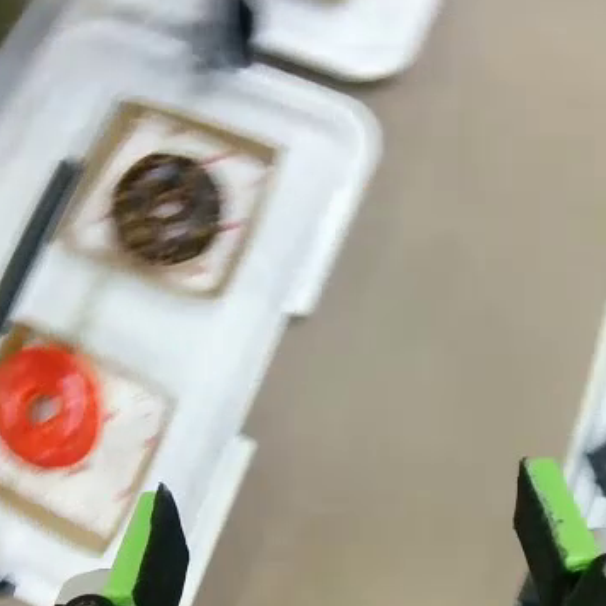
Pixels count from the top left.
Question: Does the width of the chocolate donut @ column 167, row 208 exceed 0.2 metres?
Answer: no

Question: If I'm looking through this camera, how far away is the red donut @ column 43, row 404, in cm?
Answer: About 42.9 centimetres.

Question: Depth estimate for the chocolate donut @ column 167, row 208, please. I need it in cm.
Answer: It's roughly 45.9 centimetres from the lens.

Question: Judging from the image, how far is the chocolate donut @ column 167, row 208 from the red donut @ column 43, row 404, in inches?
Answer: It comes to 6.9 inches.

